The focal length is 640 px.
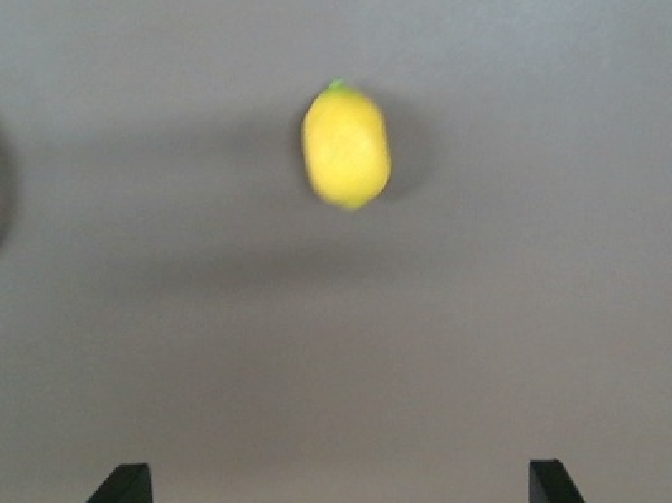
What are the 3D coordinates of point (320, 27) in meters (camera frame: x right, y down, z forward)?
(-0.011, -0.170, 0.483)

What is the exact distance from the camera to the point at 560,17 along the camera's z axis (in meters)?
0.461

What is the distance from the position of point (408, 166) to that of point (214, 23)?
18.4 cm

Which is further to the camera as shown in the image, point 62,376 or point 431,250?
point 62,376

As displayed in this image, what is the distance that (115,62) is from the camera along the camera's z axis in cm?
50.6

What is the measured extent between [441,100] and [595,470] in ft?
1.182

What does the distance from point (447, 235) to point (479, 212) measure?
3.2cm

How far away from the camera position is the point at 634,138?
48.0 cm

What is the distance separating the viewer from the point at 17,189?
54.3 centimetres

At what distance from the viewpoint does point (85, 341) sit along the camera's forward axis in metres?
0.578

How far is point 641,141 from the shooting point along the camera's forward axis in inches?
18.91

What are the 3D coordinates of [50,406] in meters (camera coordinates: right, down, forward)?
(-0.257, 0.140, 0.601)

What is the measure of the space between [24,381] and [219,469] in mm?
191

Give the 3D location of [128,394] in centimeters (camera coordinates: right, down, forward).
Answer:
(-18.5, 12.8, 59.0)

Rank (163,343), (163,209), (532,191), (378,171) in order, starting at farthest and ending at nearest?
(163,343)
(163,209)
(532,191)
(378,171)

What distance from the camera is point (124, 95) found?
513 mm

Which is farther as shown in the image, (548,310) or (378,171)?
(548,310)

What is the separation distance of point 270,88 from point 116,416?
32.7 cm

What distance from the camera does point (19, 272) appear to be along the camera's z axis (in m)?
0.565

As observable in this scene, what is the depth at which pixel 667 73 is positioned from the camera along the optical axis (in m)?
0.464

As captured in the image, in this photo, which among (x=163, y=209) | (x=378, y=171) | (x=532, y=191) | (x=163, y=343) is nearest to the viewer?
(x=378, y=171)

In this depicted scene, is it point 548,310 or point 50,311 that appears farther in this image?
point 50,311

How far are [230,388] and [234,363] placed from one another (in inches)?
0.97
